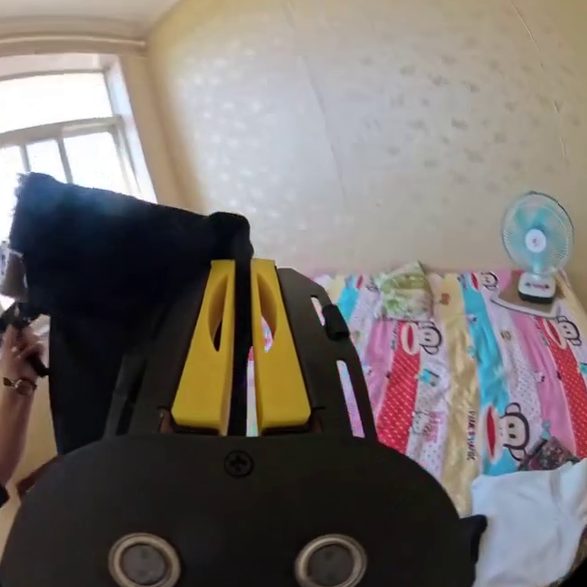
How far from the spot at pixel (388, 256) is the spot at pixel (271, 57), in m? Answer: 1.45 m
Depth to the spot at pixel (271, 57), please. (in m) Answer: 1.16 m
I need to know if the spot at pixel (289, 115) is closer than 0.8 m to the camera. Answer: no
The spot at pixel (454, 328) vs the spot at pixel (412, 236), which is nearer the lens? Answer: the spot at pixel (454, 328)
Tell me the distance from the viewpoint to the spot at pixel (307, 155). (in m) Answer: 1.44 m
